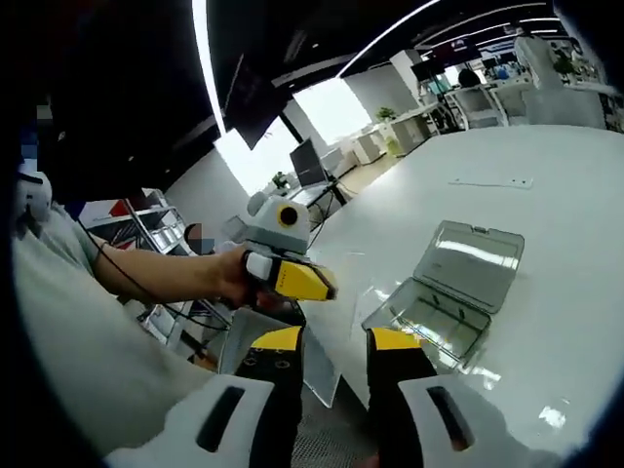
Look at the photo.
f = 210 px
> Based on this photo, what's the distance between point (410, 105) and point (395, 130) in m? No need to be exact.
Around 2.6 m
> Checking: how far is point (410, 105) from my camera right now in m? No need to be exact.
Around 4.8 m
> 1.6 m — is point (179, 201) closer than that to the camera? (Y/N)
N
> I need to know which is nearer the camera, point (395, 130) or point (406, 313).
Point (406, 313)
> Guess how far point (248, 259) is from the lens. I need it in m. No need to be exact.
Around 0.2 m
